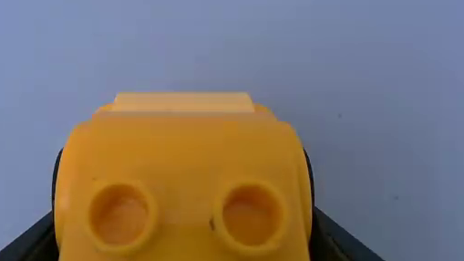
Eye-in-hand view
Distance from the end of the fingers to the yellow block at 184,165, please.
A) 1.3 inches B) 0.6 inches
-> A
